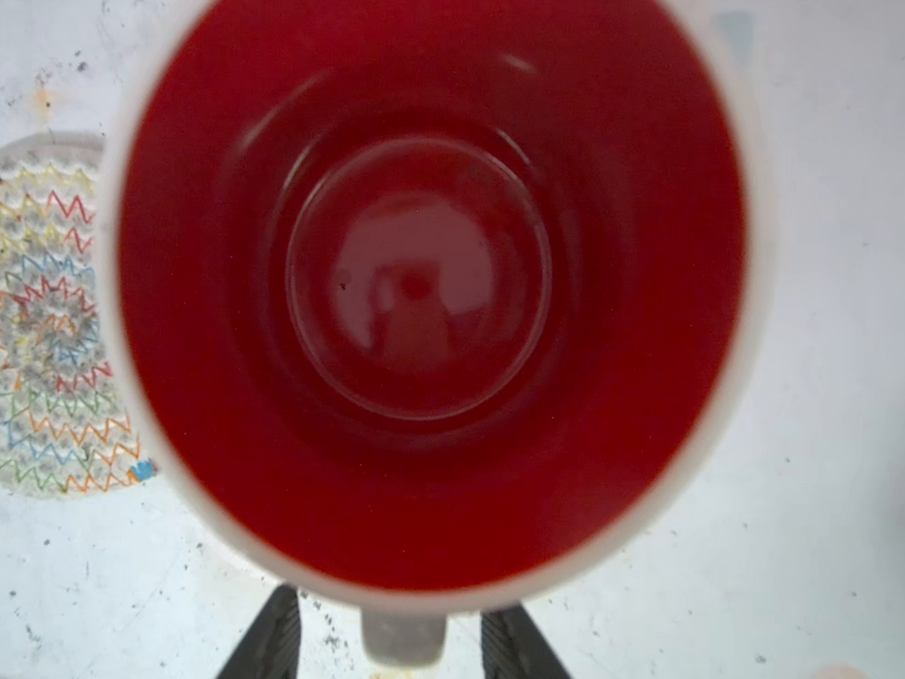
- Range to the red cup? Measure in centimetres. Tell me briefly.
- 12.6 cm, roughly.
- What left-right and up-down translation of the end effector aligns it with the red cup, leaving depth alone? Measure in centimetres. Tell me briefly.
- 1.7 cm to the right and 5.1 cm up.
